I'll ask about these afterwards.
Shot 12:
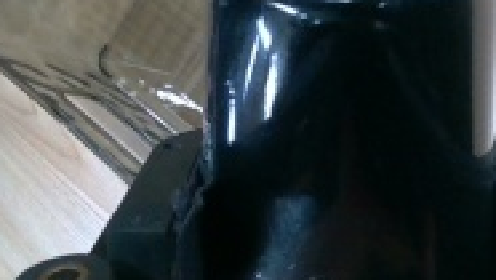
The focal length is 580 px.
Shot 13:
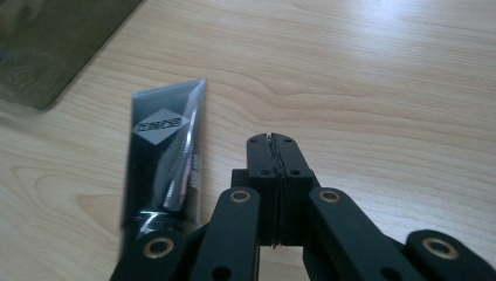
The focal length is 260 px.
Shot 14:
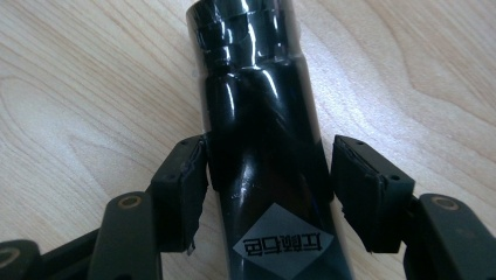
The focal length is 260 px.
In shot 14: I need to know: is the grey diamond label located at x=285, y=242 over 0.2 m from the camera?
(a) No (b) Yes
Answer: a
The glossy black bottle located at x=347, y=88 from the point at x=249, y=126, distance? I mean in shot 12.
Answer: 0.014 m.
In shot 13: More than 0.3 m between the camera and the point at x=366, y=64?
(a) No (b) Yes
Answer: a
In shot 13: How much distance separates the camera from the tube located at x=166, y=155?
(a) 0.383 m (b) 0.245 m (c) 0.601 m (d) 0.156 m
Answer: d
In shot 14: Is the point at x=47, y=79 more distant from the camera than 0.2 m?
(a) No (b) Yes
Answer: a
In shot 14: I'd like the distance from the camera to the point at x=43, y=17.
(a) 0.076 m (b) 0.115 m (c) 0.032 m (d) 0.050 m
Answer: b
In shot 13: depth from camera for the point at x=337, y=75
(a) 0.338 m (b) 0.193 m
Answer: b
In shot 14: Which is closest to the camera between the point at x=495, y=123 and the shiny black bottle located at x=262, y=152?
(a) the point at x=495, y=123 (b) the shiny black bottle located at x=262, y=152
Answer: b
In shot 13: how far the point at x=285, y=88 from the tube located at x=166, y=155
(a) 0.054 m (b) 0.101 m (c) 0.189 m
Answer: b
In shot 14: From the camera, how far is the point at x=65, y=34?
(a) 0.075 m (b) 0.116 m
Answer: b
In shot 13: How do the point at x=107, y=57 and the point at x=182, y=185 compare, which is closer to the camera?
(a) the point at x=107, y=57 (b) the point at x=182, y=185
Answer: b
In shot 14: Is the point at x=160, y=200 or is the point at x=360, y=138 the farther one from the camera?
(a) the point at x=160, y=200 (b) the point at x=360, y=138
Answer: b
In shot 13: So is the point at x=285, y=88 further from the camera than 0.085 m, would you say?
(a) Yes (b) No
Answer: a
